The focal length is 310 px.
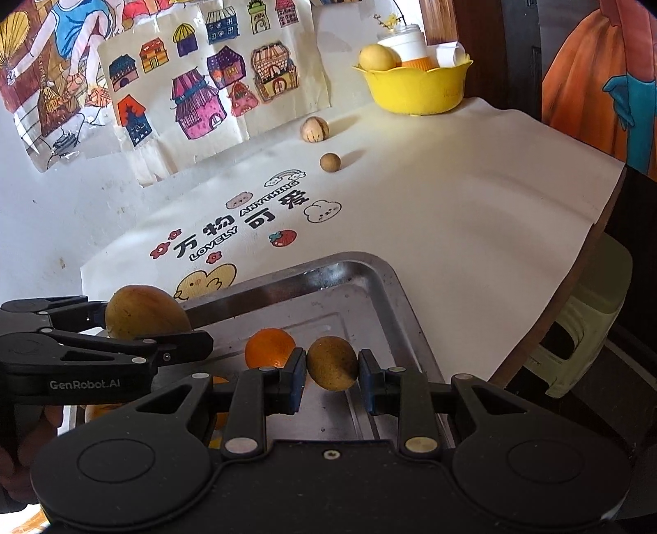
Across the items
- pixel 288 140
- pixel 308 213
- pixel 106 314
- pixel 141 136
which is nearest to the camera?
pixel 106 314

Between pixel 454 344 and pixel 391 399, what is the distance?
0.113 meters

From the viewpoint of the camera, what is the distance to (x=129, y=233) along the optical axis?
41.6 centimetres

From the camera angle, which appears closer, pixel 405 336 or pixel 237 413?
pixel 237 413

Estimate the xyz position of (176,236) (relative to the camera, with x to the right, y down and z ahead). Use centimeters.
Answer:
(-20.6, -6.3, 36.9)

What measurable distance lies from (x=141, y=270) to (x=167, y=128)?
22.9 cm

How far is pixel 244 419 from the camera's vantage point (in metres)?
0.067

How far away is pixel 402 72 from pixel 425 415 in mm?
474

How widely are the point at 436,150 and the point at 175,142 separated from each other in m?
0.387

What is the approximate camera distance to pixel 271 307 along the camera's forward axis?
23.3cm

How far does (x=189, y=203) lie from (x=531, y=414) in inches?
18.89

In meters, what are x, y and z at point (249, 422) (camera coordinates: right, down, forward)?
(-0.019, 0.033, 0.065)

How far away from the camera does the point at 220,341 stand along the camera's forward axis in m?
0.221

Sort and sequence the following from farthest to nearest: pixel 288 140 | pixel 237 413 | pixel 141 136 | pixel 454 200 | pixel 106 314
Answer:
1. pixel 288 140
2. pixel 141 136
3. pixel 454 200
4. pixel 106 314
5. pixel 237 413

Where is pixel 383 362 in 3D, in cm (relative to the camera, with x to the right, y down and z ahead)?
(3.2, 4.8, 18.4)

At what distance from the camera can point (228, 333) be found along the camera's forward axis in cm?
22.4

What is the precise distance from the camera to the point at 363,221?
0.980 feet

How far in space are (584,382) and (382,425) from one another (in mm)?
843

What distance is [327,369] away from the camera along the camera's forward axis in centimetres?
12.9

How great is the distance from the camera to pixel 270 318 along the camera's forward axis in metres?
0.226

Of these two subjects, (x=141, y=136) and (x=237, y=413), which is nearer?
(x=237, y=413)

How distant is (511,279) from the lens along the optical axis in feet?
0.694

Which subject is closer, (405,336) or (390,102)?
(405,336)
